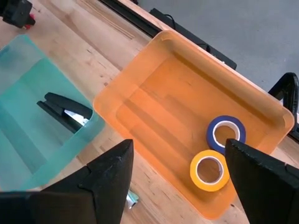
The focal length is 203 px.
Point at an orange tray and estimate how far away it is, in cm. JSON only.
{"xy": [147, 100], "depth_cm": 38.7}
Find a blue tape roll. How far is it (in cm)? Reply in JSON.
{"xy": [226, 132], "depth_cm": 34.7}
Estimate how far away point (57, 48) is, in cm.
46.0
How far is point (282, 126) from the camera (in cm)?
29.7
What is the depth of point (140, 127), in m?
0.374
